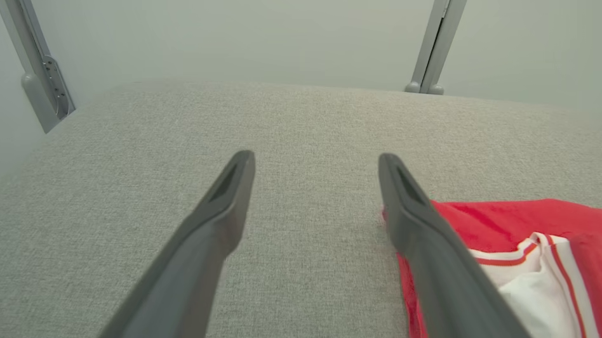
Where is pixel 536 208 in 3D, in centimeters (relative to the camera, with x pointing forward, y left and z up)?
(24.6, -19.2, -3.3)

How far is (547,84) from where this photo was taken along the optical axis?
31.88 inches

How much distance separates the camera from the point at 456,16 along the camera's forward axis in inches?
27.97

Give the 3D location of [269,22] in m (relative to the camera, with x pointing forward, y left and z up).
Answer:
(0.739, 0.077, 0.364)

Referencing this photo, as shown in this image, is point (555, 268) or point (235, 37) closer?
point (555, 268)

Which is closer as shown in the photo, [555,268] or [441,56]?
[555,268]

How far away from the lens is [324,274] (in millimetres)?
234

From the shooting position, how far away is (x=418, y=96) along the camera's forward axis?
48.6 centimetres

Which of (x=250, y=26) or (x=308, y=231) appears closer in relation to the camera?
(x=308, y=231)

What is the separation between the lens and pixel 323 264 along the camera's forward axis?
0.24m

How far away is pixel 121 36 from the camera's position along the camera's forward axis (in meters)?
0.77

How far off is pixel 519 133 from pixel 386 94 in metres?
0.19

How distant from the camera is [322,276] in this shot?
23.3 cm

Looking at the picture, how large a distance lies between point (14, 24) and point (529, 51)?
1.26 m

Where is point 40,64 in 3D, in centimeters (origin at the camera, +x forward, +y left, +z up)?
(78.1, 68.3, 27.4)

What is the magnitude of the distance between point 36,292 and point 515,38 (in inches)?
38.87

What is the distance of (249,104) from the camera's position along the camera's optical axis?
411mm

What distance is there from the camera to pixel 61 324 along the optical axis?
20.1 cm

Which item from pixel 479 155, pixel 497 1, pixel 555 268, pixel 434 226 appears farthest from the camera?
pixel 497 1

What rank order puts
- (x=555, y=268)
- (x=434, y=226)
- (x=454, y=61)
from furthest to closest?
1. (x=454, y=61)
2. (x=555, y=268)
3. (x=434, y=226)

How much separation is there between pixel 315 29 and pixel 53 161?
621 mm

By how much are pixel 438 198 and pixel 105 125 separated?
1.259 ft

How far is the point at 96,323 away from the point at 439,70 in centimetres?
86.4
